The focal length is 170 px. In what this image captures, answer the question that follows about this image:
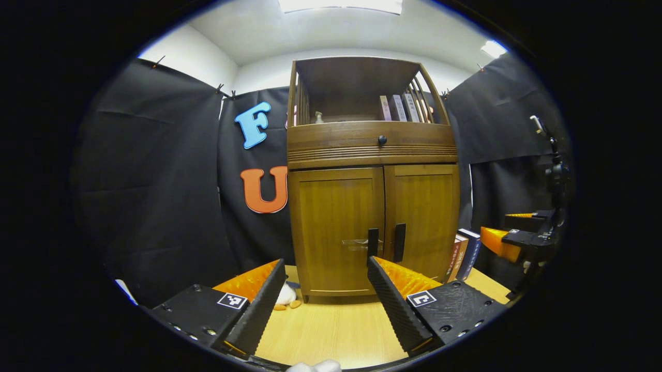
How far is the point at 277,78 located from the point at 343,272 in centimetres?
137.9

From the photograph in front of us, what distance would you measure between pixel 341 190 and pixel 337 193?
0.014 m

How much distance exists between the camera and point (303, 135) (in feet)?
1.458

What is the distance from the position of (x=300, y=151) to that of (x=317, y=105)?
1.773 feet

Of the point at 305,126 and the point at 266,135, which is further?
the point at 266,135

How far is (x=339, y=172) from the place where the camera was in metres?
0.440

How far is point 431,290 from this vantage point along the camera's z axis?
0.224 feet

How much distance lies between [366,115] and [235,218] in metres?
1.015

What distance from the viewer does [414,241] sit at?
443mm

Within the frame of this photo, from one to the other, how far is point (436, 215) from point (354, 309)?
1.619 feet

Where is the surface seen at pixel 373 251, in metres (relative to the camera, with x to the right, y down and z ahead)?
(0.125, 0.200, 0.425)

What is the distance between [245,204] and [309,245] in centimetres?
59.4

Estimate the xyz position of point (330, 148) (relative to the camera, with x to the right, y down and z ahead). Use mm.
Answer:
(4, -126, 439)

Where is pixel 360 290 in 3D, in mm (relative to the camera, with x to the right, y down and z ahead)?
(107, 394, 462)

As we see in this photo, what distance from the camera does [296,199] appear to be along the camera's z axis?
0.453 meters

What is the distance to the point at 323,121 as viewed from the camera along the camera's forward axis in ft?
2.525

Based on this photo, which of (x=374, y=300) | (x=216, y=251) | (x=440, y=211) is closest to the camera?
(x=440, y=211)

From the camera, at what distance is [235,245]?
2.853ft

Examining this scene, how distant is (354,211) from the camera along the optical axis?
0.446 meters

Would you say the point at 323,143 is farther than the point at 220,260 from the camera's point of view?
No

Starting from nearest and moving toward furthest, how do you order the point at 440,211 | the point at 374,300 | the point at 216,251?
the point at 440,211 < the point at 374,300 < the point at 216,251

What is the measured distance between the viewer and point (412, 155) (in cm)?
42.3

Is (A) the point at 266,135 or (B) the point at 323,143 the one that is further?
(A) the point at 266,135
